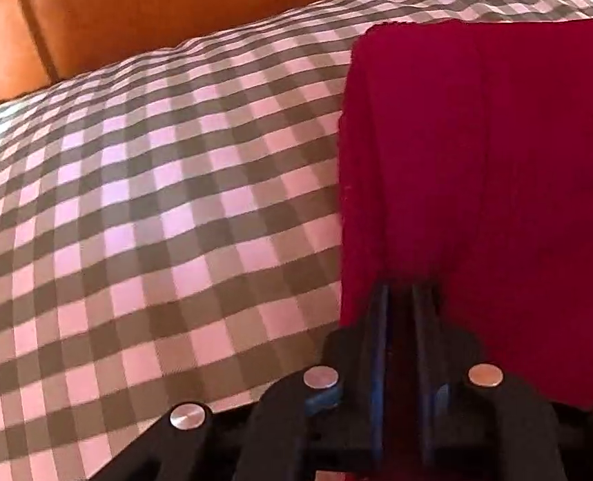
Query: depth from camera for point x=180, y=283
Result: roughly 162 mm
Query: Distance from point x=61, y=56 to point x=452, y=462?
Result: roughly 391 mm
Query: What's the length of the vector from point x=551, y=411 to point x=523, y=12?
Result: roughly 325 mm
